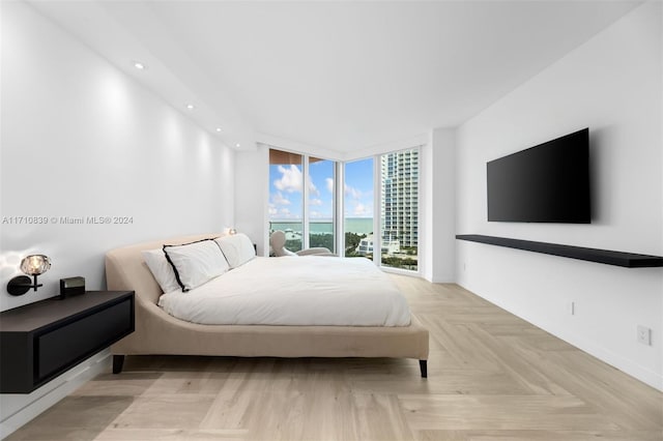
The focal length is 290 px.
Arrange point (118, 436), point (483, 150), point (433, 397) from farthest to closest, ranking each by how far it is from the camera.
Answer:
point (483, 150) > point (433, 397) > point (118, 436)

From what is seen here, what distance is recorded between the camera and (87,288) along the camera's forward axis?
6.88 feet

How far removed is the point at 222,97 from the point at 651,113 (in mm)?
3908

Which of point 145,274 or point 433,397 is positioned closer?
point 433,397

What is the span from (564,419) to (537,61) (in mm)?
3006

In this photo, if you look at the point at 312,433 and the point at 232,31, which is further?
the point at 232,31

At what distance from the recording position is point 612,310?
2248mm

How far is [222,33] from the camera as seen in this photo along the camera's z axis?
2.35m

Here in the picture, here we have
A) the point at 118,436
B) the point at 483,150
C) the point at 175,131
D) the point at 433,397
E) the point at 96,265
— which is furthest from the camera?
the point at 483,150

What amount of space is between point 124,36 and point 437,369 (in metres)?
3.31

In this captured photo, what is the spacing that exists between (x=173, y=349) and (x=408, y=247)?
454 cm

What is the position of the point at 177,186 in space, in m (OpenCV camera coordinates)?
(-1.79, -0.39, 3.33)

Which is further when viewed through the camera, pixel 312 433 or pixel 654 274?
pixel 654 274

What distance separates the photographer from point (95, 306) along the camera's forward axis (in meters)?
1.64

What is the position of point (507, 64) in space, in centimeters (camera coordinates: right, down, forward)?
(175, -155, 285)

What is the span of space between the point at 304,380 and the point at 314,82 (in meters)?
2.93

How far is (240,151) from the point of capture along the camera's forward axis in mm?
5293

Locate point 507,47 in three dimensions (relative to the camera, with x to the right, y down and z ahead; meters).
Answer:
(1.56, -1.54, 2.54)

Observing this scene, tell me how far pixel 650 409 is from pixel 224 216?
16.1 feet

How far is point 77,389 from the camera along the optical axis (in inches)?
75.4

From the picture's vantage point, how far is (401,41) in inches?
97.1

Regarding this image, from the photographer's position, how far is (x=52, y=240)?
1842 mm

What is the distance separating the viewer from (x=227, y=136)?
4438mm
